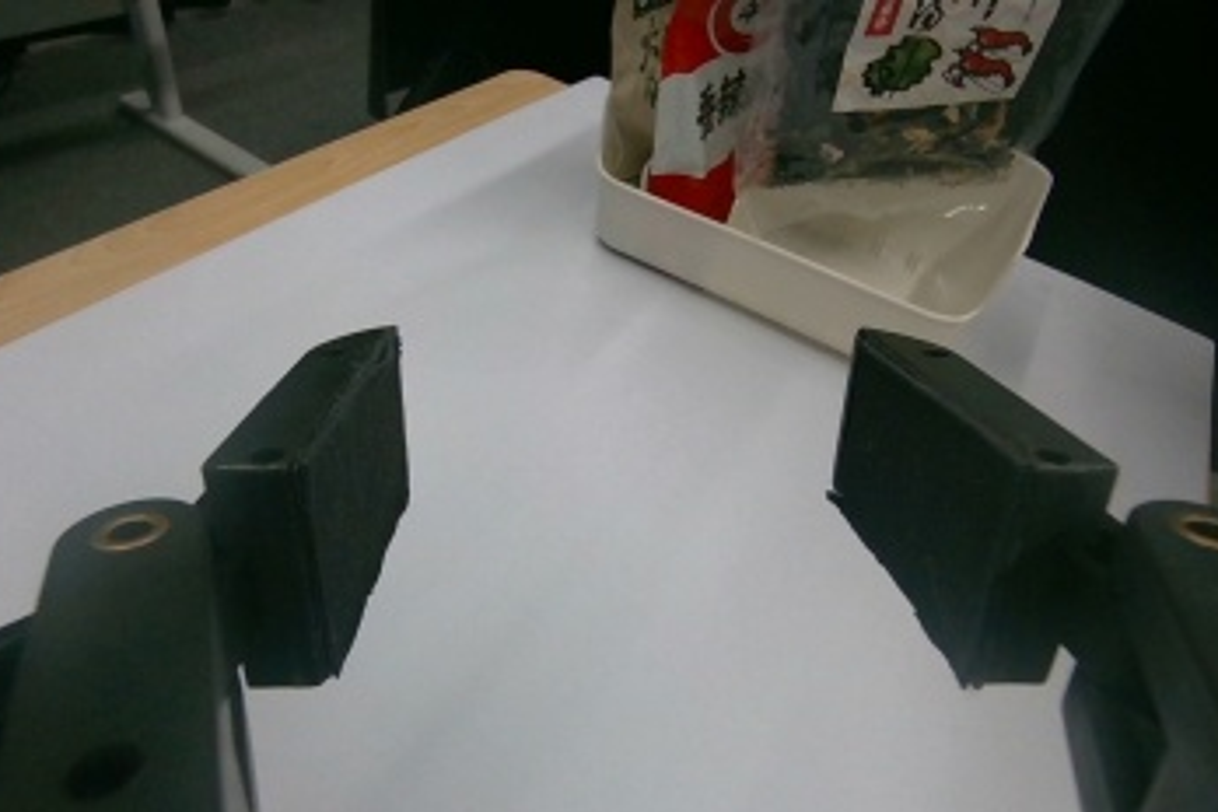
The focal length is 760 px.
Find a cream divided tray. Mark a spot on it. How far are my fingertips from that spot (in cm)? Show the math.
Where the fingertips would meet: at (610, 387), depth ≈ 10.8 cm
Cream divided tray: at (841, 236), depth ≈ 51.0 cm
Forward = object depth − fingertip depth = 51.0 − 10.8 = 40.2 cm
Right of the fingertips ≈ 17.3 cm
Down from the fingertips ≈ -12.0 cm
Distance = √(forward² + right² + down²) = √(40.2² + 17.3² + (-12.0)²) = 45.4 cm
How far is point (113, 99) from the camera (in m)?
1.799
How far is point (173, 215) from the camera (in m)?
0.456
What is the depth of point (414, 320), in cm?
39.6
